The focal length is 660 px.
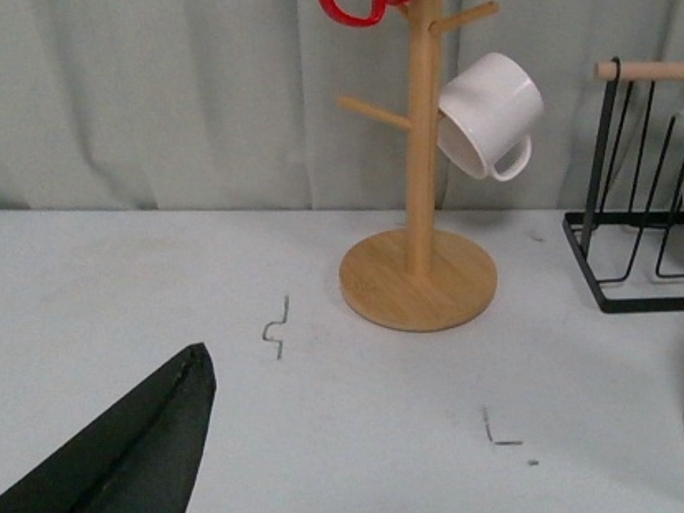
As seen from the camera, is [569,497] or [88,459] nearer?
[88,459]

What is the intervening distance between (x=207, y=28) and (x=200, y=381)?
459 mm

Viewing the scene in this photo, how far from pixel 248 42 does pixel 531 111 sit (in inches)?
8.87

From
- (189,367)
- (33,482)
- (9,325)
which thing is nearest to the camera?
(33,482)

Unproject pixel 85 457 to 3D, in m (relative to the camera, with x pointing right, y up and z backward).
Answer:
(-0.029, -0.022, -0.078)

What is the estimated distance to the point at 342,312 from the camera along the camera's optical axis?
51.0cm

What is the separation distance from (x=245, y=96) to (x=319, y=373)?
23.7 cm

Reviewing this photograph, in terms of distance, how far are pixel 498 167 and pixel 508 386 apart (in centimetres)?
17.0

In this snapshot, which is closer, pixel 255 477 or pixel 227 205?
pixel 255 477

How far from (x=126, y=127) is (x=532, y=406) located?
40.1 cm

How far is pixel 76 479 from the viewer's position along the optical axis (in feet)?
0.246

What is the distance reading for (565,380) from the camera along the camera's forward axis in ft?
1.439

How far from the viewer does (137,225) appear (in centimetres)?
62.9

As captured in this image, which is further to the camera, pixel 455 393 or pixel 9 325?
pixel 9 325

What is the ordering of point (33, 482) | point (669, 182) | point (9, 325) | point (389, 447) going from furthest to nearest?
point (669, 182) > point (9, 325) > point (389, 447) > point (33, 482)

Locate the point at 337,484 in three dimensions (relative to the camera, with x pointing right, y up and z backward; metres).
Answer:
(-0.001, -0.129, -0.385)

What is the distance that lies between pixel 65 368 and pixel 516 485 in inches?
12.19

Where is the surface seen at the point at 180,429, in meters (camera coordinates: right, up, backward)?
(-0.021, -0.023, -0.092)

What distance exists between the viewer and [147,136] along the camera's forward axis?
0.573 meters

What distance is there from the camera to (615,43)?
506mm

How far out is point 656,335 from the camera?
0.472 metres

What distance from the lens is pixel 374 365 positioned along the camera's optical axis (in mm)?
461

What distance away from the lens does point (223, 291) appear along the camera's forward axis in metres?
0.539
